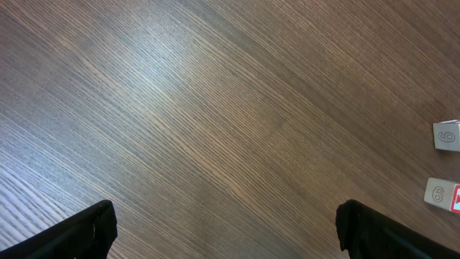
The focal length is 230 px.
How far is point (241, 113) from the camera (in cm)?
25.3
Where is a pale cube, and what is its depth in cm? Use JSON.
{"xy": [448, 134], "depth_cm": 25.4}
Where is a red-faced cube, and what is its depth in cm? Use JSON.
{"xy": [442, 194], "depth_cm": 25.5}
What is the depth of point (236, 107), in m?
0.252
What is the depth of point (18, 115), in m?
0.230
